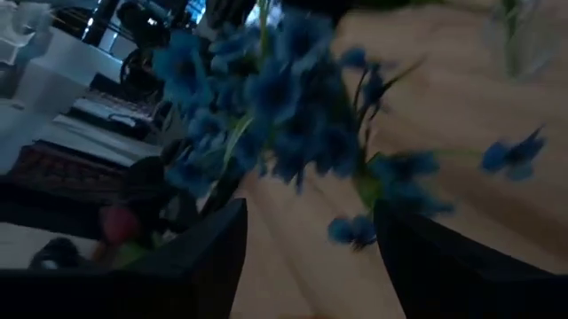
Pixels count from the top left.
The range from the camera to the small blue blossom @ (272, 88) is 16.1 centimetres.
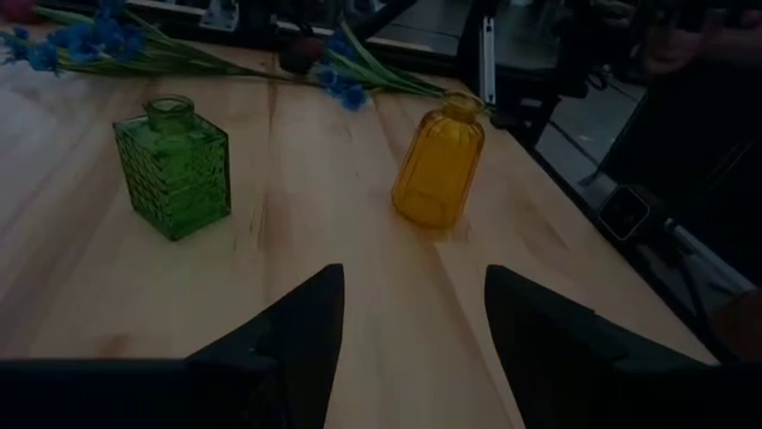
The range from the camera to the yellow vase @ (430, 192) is 32.9 centimetres.
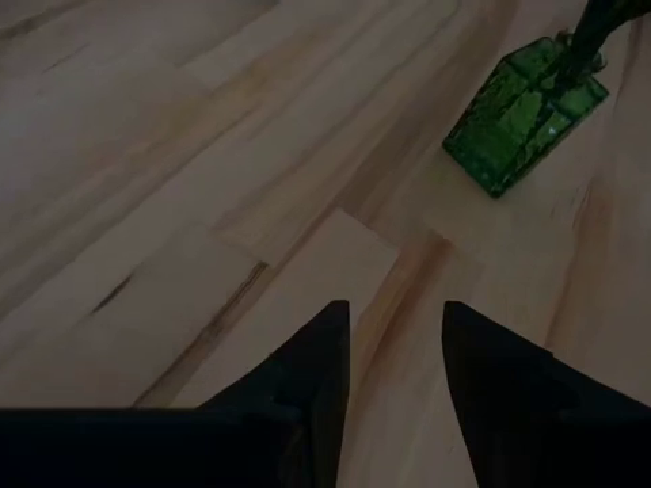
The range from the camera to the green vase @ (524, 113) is 24.1 centimetres.
